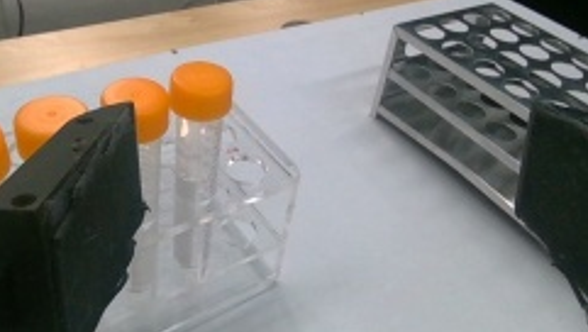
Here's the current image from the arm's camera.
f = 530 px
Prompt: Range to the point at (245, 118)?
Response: Approximately 9.4in

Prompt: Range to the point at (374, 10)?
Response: Approximately 20.6in

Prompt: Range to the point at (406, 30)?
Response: Approximately 13.1in

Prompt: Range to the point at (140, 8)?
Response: Approximately 73.4in

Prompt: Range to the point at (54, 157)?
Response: Approximately 2.9in

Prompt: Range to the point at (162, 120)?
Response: Approximately 6.3in

